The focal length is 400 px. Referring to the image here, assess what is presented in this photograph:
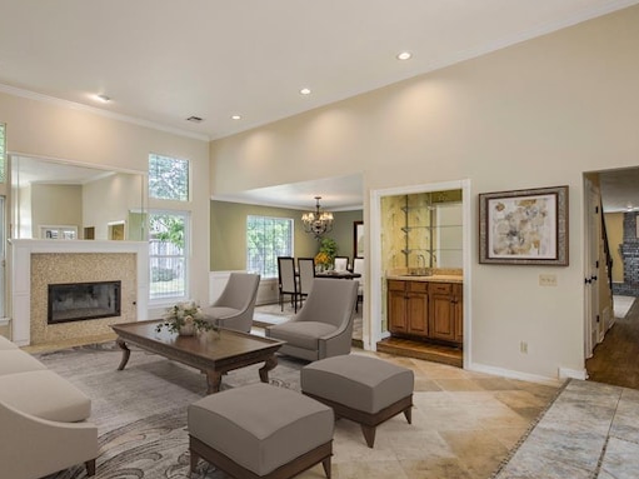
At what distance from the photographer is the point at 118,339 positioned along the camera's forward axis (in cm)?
454

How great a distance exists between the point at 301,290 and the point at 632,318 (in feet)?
21.0

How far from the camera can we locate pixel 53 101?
5948mm

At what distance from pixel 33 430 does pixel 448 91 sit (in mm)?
4942

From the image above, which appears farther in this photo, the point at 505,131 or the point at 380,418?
the point at 505,131

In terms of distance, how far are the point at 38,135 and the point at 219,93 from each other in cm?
274

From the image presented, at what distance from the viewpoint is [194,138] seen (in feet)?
25.6

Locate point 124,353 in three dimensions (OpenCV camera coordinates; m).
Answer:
(-2.20, 1.29, 4.43)

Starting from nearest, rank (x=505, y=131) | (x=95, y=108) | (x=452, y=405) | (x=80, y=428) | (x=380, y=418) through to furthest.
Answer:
1. (x=80, y=428)
2. (x=380, y=418)
3. (x=452, y=405)
4. (x=505, y=131)
5. (x=95, y=108)

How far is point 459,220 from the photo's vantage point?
565 cm

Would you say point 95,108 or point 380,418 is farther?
point 95,108

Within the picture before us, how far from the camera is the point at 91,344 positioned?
18.4ft

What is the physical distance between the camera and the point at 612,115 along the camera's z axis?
373cm

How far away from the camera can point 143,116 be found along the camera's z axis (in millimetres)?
6852

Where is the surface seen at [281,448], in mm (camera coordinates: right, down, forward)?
(-194, 1081, 2025)

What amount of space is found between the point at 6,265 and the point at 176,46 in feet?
12.7

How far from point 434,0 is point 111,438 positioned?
178 inches

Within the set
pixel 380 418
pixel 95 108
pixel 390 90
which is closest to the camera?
pixel 380 418

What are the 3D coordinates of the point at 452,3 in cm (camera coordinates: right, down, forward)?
(123, -218, 371)

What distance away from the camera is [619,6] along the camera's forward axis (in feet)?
12.1

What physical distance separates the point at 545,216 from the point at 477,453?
2.52 meters

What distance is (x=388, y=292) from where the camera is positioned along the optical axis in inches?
223

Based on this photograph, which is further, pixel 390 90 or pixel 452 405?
pixel 390 90
